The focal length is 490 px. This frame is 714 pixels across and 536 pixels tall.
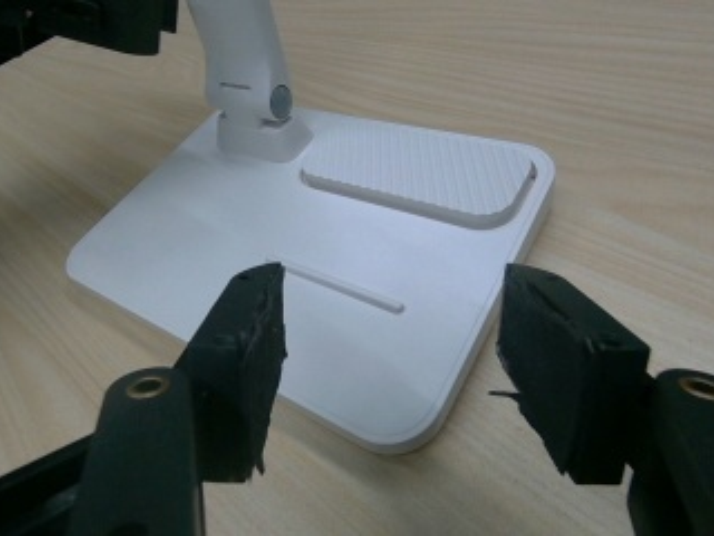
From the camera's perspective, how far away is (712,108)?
201mm

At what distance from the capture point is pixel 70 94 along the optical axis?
0.345m

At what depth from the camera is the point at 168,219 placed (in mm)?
202

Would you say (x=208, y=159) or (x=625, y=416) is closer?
(x=625, y=416)

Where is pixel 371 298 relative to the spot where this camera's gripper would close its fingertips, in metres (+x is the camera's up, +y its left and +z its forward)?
(-0.003, 0.003, 0.042)

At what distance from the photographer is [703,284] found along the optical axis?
0.150 metres

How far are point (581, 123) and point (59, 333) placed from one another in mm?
234

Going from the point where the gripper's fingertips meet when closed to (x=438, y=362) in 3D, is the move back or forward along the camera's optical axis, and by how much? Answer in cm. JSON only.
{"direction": "forward", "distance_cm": 2.4}

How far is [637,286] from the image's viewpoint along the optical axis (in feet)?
0.505

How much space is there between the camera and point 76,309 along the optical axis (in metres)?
0.197

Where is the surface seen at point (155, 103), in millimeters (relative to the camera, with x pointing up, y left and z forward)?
(105, 129, 307)

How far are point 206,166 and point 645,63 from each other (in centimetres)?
21.3

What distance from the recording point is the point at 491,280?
5.85 inches

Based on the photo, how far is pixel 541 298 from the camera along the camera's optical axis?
83 mm

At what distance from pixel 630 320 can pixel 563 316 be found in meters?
0.087

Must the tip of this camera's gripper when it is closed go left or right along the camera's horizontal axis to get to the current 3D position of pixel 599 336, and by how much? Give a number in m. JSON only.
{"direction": "right", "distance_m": 0.028}

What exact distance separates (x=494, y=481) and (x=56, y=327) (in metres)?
0.173

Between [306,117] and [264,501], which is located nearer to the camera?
[264,501]

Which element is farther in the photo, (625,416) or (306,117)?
(306,117)

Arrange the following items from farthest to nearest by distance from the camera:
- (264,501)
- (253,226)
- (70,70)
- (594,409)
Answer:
(70,70), (253,226), (264,501), (594,409)

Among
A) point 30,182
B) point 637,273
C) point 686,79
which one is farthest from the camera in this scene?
point 30,182

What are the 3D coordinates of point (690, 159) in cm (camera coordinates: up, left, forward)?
(4.1, -12.7, 18.5)

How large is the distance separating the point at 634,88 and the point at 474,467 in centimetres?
18.9

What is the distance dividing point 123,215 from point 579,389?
199mm

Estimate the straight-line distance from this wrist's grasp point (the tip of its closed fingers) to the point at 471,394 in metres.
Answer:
0.049

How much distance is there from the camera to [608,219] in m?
0.174

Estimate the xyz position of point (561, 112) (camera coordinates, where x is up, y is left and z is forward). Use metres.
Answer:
(0.070, -0.092, 0.219)
